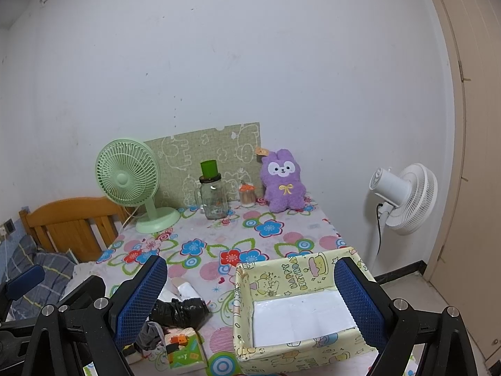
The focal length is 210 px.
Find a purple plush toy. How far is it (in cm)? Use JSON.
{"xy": [285, 191], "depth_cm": 66.6}
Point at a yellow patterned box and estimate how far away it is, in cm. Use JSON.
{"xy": [310, 273], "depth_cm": 32.6}
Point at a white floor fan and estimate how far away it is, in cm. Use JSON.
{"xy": [408, 193], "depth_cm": 62.5}
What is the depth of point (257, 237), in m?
0.567
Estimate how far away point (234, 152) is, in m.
0.758
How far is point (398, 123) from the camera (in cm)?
72.4
